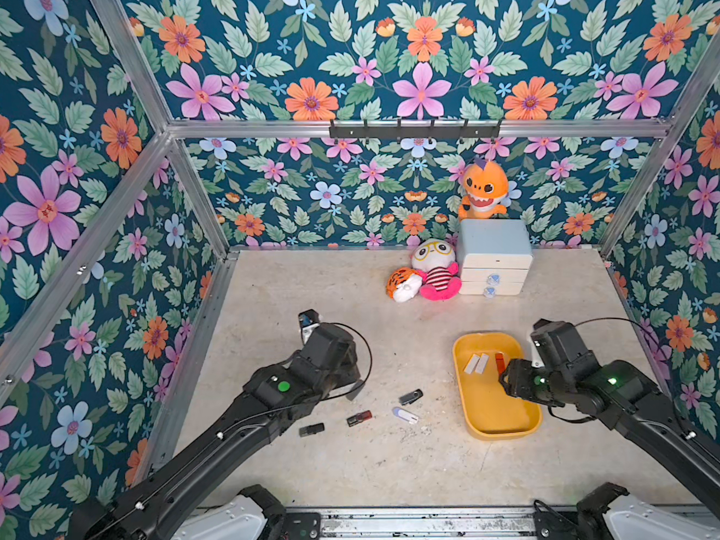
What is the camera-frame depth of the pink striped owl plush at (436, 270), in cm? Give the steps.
Real span: about 18.3 cm
Edges: (429, 238), (442, 301)
Span in pixels = sqrt((442 - 429)^2 + (301 - 238)^2) = 64 px
Focal length: about 400 px
Distance from the camera = focal length * real span / span in pixels = 400 * 18.3 / 64 = 114.4 cm
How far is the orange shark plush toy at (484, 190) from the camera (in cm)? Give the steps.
Real span: about 10.5 cm
Edges: (463, 190), (506, 190)
Span in pixels = 506 - 463 = 43 px
Distance from the camera = focal length * real span / span in pixels = 400 * 10.5 / 43 = 97.7 cm
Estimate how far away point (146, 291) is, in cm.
91.7
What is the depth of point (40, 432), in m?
0.651
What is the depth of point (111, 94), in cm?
79.9
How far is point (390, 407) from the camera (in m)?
0.913
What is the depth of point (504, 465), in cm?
83.7
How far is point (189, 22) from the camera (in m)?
0.795
